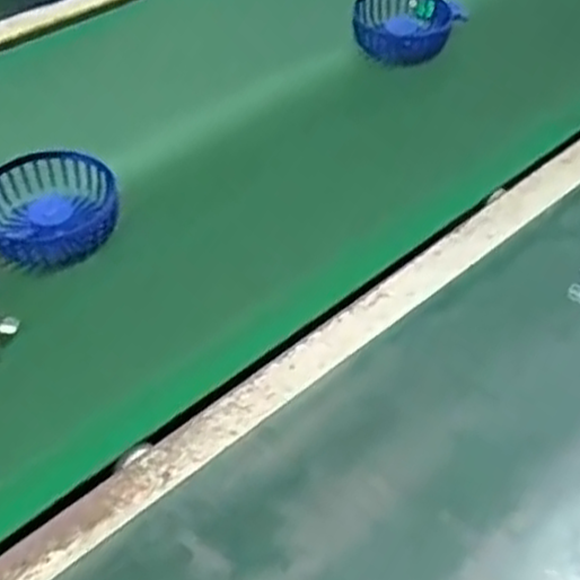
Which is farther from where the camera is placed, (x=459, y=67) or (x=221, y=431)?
(x=459, y=67)

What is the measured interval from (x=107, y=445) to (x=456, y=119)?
1.010 m

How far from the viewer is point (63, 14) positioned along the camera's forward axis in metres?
0.733

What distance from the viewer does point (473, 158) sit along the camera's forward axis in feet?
4.733

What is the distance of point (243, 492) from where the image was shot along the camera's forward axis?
42.4 cm

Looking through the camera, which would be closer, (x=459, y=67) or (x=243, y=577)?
(x=243, y=577)

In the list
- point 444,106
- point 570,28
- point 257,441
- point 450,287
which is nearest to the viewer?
point 257,441

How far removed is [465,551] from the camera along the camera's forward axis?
0.409 metres

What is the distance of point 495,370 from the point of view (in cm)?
46.3

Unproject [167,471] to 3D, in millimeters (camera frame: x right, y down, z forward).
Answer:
(-63, 94, 436)

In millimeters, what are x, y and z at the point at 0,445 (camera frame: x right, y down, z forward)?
(-182, 98, 537)

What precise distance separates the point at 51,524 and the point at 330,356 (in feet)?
0.576

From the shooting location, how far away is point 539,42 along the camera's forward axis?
1195 millimetres

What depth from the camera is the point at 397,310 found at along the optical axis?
52.1 cm

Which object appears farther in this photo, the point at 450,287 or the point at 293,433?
the point at 450,287

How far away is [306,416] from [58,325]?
0.204 meters

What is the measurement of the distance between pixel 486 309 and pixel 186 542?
0.214m

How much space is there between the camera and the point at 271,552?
403 millimetres

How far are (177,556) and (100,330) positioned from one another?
224 millimetres

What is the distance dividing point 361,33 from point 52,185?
30.5cm

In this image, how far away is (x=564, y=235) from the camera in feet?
1.771

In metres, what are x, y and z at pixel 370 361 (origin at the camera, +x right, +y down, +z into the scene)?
(0.045, 0.040, 0.463)

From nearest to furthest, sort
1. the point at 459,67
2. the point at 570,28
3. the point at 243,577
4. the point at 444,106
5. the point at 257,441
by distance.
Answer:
1. the point at 243,577
2. the point at 257,441
3. the point at 570,28
4. the point at 459,67
5. the point at 444,106
